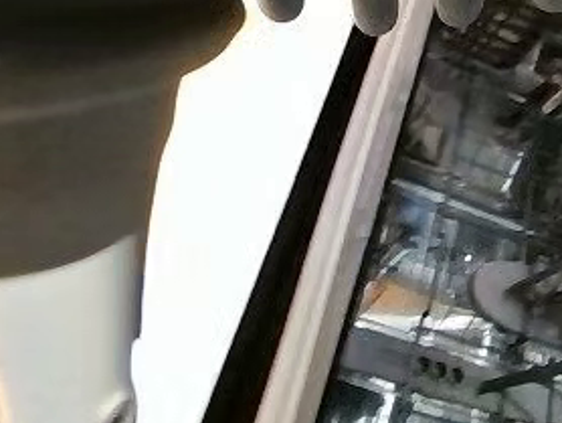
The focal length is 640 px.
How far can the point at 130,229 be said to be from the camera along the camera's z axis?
2.74 inches

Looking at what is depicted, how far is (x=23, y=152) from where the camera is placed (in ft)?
0.192

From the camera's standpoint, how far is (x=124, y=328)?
78mm

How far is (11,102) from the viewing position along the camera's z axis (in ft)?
0.178

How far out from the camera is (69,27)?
54 mm

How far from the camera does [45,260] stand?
0.066 m

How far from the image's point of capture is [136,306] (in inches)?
3.10

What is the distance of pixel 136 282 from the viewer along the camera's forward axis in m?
0.077

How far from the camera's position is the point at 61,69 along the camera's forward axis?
5.5 cm
